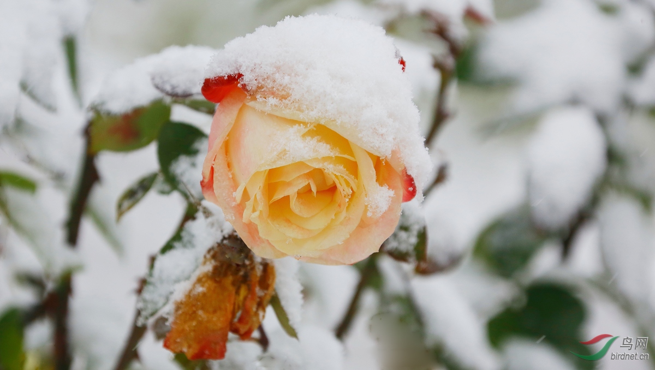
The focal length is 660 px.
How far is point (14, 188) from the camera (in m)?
0.344
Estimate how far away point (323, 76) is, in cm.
20.1
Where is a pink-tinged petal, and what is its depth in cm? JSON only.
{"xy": [224, 178], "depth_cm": 20.5}
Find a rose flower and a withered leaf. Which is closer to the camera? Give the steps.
Rose flower: pixel (311, 138), depth ≈ 19.6 cm
Withered leaf: pixel (221, 304), depth ≈ 23.9 cm
Depths: 19.6 < 23.9
Closer: rose flower
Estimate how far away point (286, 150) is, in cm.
19.5
